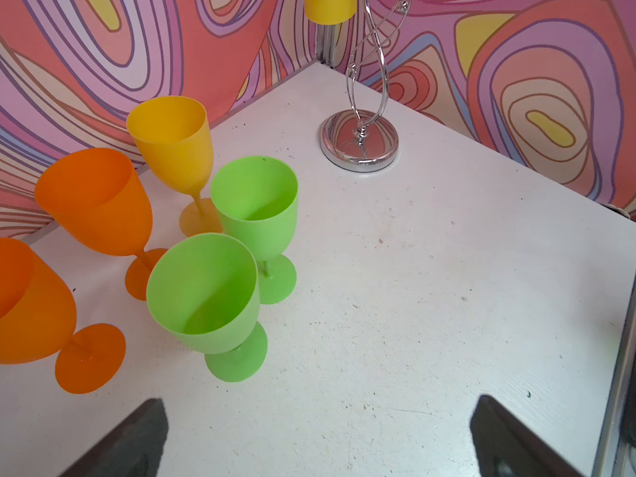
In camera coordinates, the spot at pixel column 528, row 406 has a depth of thirty-six centimetres.
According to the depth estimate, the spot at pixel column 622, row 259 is forty-eight centimetres from the camera.
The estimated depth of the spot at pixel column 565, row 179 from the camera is sixty-one centimetres.
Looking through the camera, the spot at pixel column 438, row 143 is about sixty centimetres away.
